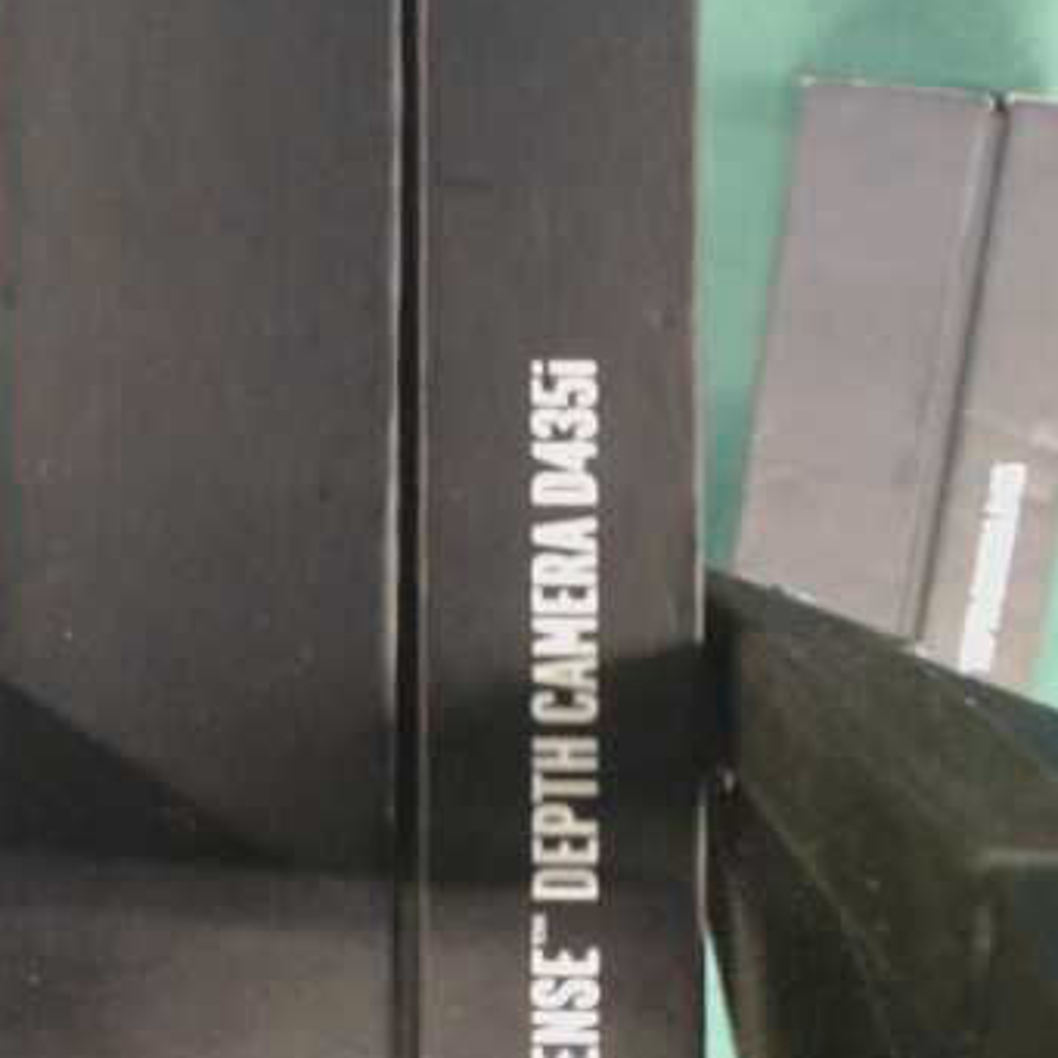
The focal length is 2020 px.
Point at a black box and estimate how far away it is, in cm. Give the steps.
Pixel: (560, 997)
Edges: (423, 505), (696, 505)
Apparent size = 696 − 423 = 273 px
Physical size ≈ 1.9 cm
Distance from the camera = focal length × physical size / apparent size = 2020 × 1.9 / 273 = 14.1 cm
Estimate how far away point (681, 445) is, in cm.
14.2
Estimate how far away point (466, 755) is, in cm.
14.1
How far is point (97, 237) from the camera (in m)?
0.142
